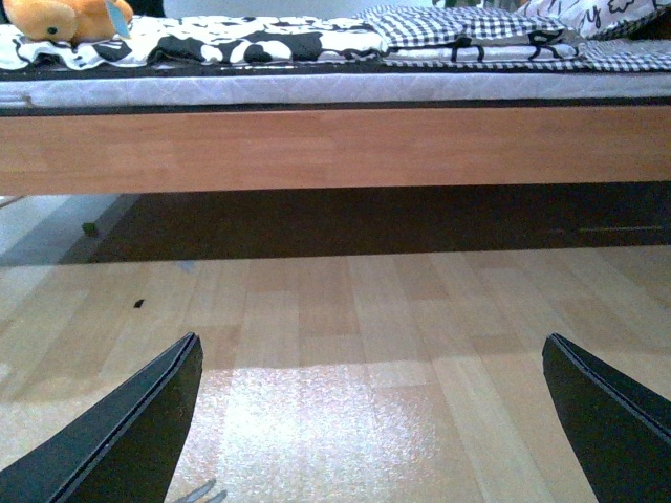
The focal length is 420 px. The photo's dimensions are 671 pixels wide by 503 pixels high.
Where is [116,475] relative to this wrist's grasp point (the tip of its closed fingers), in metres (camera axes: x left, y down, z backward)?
(0.045, 0.014, 0.031)

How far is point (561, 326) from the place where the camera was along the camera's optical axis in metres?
0.934

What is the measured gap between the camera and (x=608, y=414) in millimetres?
80

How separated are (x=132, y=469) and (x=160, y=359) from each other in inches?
0.87

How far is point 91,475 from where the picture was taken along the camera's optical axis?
0.207ft

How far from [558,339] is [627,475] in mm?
30

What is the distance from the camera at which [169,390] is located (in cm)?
8.4

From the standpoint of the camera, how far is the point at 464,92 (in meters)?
0.873

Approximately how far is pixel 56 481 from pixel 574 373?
9.6 centimetres

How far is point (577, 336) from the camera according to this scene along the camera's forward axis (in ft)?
2.967

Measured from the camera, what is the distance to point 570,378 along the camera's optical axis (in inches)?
3.55

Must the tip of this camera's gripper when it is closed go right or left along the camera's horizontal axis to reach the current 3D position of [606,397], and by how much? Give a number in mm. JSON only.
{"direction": "right", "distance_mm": 45}

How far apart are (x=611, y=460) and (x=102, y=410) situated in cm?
9.6

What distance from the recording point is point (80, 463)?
0.205 feet

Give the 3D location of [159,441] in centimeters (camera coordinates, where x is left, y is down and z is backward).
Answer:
(3.5, 3.7, -8.2)

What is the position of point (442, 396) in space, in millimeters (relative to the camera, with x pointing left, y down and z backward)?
(-199, 261, -772)

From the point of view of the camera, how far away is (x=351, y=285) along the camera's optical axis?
3.500 ft

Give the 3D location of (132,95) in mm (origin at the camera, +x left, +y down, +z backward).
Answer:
(408, -322, -831)

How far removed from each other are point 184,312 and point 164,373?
3.108 feet
